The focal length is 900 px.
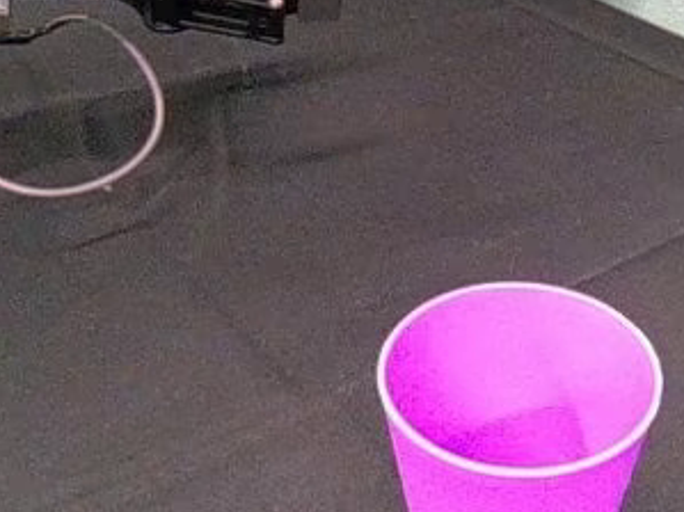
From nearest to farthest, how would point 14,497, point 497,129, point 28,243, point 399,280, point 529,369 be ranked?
point 529,369
point 14,497
point 399,280
point 28,243
point 497,129

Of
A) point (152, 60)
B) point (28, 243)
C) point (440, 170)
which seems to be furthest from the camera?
point (152, 60)

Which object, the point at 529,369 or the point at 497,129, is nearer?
the point at 529,369

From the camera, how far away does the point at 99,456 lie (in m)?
0.30

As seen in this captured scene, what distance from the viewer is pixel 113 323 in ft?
1.17

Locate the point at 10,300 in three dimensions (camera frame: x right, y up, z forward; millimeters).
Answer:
(-129, -18, 374)

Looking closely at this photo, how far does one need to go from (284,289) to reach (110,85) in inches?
8.90

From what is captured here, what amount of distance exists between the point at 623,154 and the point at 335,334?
19.0cm

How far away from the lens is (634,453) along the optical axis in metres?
0.18

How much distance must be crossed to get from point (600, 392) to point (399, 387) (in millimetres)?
52

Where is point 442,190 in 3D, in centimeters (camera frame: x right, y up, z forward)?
(4.8, 3.0, 42.0)

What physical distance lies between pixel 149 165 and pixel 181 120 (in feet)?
0.16

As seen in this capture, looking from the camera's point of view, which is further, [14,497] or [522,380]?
[14,497]

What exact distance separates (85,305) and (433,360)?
186 mm

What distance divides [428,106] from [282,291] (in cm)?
17.5

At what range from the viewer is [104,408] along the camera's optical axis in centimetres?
31.8

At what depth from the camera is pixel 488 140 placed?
0.46 metres

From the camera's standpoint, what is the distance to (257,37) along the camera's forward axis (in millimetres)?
364

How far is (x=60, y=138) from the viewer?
48.4 centimetres

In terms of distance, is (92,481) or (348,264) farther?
(348,264)

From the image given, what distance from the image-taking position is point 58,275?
15.15 inches

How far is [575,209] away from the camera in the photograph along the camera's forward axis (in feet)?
1.31

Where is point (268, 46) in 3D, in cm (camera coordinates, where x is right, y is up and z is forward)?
(-4.3, 12.8, 56.9)
